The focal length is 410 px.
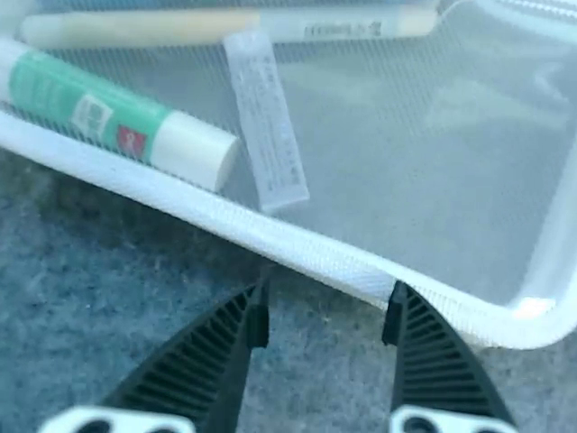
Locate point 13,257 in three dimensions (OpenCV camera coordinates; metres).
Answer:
(-0.097, 0.014, 0.138)

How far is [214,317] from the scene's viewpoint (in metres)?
0.101

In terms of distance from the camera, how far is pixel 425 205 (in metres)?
0.147

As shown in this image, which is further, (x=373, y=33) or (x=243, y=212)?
(x=373, y=33)

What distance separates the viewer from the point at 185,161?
0.127m

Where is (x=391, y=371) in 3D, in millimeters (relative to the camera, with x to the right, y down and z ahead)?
(32, 52, 137)

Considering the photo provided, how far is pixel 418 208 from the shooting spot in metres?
0.147

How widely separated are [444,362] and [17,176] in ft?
0.484

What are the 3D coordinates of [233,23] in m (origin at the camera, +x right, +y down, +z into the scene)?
(-0.024, -0.071, 0.151)

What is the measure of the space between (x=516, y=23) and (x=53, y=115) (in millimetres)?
169

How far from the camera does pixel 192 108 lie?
0.148 metres

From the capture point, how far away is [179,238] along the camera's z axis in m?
0.142

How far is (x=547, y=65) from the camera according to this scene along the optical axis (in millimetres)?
156

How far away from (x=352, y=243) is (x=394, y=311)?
0.035 metres

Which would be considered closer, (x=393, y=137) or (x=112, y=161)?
(x=112, y=161)

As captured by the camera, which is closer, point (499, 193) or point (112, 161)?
point (112, 161)

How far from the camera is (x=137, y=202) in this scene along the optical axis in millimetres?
143

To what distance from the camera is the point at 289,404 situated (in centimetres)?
13.5

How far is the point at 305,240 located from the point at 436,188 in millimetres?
54

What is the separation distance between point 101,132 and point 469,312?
0.129 m

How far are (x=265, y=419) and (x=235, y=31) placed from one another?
137 millimetres
